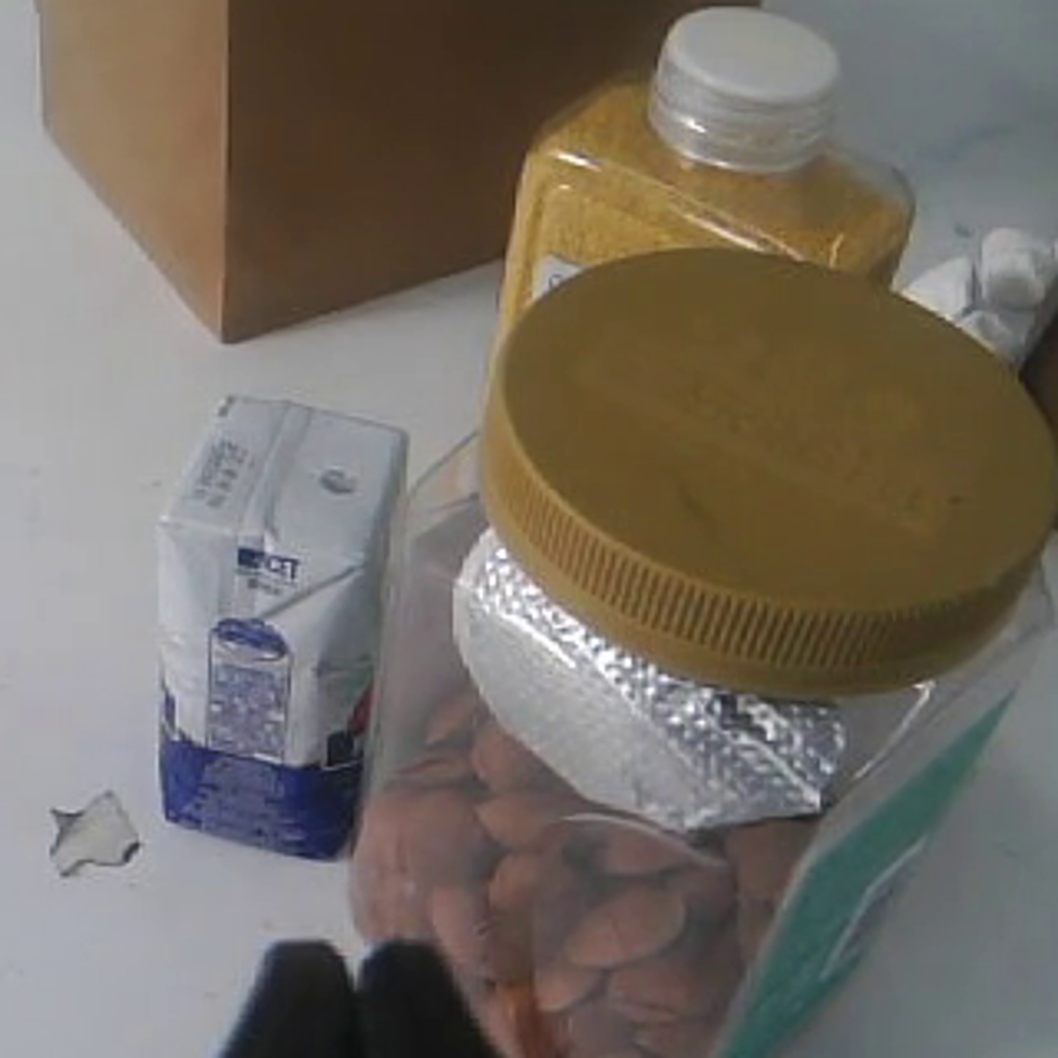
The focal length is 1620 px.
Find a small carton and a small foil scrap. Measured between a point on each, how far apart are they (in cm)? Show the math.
Small carton: pixel (276, 616), depth ≈ 32.7 cm
Small foil scrap: pixel (87, 831), depth ≈ 38.4 cm
Difference across the image ≈ 6.9 cm
Depth difference = 38.4 − 32.7 = 5.7 cm
Distance = √(difference across the image² + depth difference²) = √(6.9² + 5.7²) = 8.9 cm
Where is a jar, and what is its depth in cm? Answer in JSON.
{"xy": [732, 666], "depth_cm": 24.4}
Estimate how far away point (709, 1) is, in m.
0.506
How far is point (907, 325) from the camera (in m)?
0.284
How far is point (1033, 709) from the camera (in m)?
0.442
